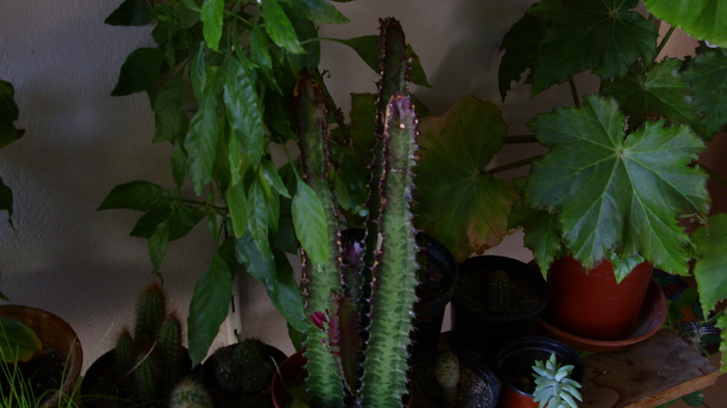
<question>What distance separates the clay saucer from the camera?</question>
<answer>It's 1064 millimetres away.</answer>
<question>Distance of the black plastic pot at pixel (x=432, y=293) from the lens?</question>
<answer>The black plastic pot at pixel (x=432, y=293) sits about 984 millimetres away.</answer>
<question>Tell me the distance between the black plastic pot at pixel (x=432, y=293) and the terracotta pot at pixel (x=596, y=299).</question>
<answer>That's roughly 191 millimetres.</answer>
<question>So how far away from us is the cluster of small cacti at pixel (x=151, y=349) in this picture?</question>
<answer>Depth: 927 millimetres.</answer>
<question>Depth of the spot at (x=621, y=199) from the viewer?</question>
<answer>The spot at (x=621, y=199) sits about 919 millimetres away.</answer>
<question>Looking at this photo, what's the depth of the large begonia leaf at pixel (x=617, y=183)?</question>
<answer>I'd say 926 millimetres.</answer>
